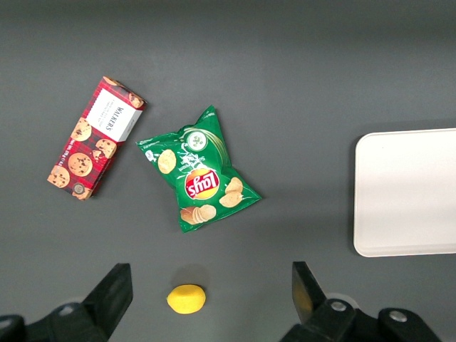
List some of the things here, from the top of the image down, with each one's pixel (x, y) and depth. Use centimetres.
- red cookie box: [112, 110], 48.4 cm
- green chip bag: [194, 159], 49.6 cm
- white tray: [405, 182], 54.8 cm
- yellow lemon: [185, 298], 55.8 cm

